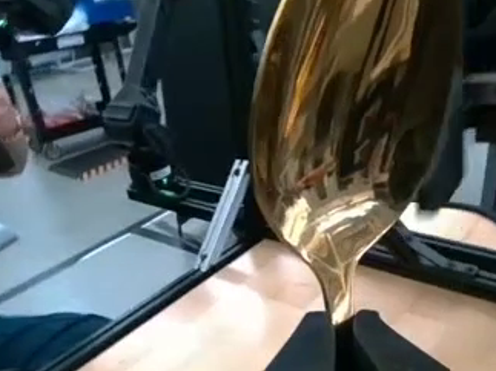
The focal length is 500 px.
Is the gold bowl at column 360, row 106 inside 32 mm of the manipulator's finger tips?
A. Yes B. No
B
